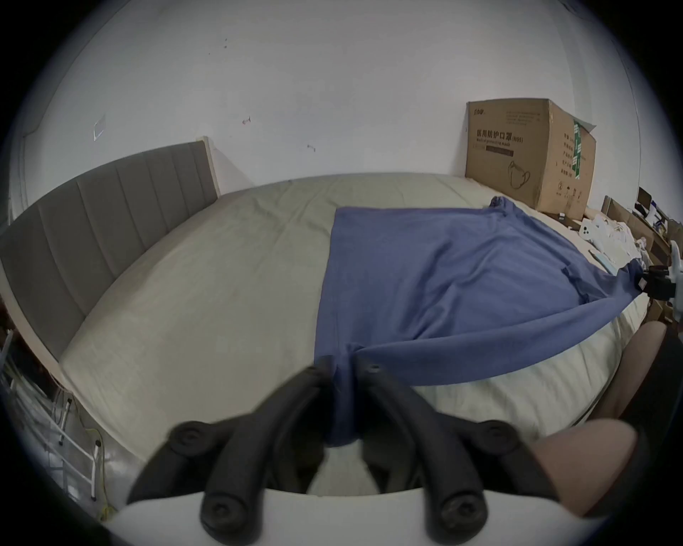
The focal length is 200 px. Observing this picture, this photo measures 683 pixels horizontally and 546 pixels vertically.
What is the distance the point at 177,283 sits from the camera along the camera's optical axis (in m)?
0.298

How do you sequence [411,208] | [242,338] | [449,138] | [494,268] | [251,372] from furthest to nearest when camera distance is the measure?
1. [449,138]
2. [411,208]
3. [494,268]
4. [242,338]
5. [251,372]

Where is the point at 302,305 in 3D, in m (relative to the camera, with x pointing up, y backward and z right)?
(-0.038, -0.236, -0.046)

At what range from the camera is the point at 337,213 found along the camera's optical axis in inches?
18.37

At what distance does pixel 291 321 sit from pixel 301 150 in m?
1.032

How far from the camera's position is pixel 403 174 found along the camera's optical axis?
937 mm

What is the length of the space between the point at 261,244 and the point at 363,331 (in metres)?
0.289

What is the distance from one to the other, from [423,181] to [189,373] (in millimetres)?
972

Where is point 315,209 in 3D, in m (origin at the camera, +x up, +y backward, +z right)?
(0.171, -0.518, -0.069)

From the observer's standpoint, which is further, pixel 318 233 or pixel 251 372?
pixel 318 233

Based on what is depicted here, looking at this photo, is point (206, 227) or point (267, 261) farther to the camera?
point (206, 227)

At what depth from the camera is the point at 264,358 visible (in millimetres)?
179

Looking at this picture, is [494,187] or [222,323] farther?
[494,187]

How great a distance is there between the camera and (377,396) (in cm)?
6.7

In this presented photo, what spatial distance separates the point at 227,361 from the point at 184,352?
0.221 feet

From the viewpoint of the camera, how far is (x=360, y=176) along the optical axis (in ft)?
3.006

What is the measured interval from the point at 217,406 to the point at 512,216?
2.278 ft

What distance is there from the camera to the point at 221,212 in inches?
25.77

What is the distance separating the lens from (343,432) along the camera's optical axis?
0.253 feet

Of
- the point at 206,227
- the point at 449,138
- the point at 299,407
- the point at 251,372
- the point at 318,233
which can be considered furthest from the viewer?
the point at 449,138

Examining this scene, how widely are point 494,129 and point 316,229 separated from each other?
1.071 meters

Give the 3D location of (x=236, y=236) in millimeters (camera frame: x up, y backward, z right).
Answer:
(87, -430, -249)

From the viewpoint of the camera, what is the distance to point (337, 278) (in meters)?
0.269
